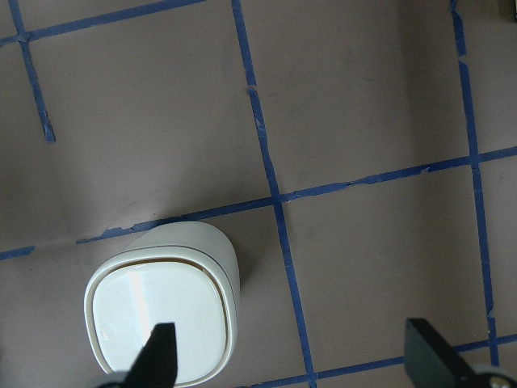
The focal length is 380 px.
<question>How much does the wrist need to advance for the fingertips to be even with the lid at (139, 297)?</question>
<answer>approx. 15.5 centimeters</answer>
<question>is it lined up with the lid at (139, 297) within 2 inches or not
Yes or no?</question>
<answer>no</answer>
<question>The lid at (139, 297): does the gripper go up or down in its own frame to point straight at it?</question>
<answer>down</answer>
